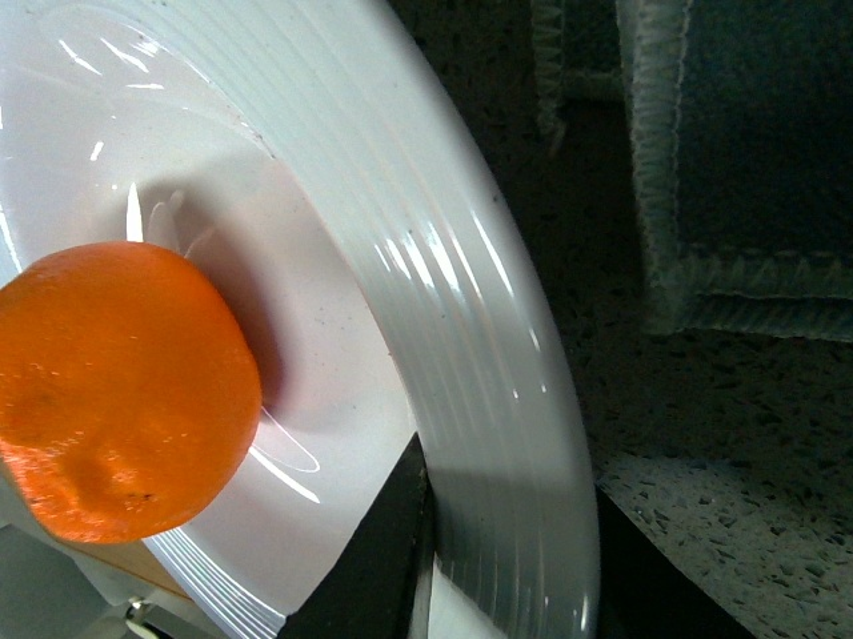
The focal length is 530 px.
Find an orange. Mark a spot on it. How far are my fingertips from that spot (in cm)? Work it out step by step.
Where the fingertips would meet: pixel (468, 445), depth: about 10.0 cm
Orange: pixel (131, 385), depth: about 11.4 cm
Forward = object depth - fingertip depth = 11.4 - 10.0 = 1.4 cm
Right of the fingertips: about -7.2 cm
Down from the fingertips: about -1.0 cm
Straight-line distance = sqrt(forward^2 + right^2 + down^2) = sqrt(1.4^2 + (-7.2)^2 + (-1.0)^2) = 7.4 cm
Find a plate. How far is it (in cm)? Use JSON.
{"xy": [329, 87], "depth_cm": 6.3}
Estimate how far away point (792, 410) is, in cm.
8.8
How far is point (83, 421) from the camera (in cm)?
10.9
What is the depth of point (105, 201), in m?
0.155
